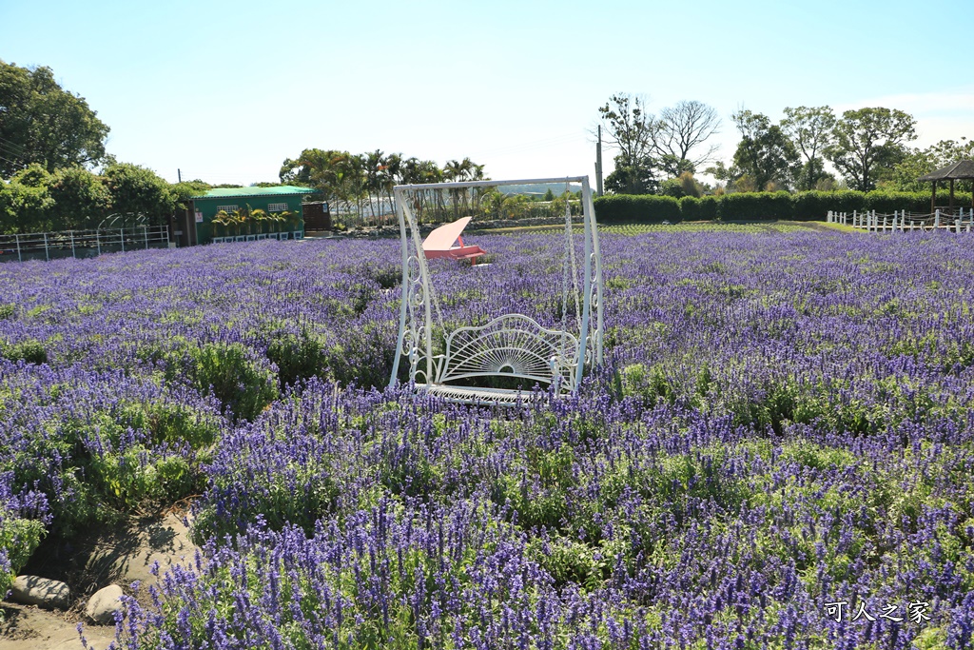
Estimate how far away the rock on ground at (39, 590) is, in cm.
337.1
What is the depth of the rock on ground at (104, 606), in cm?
324.6
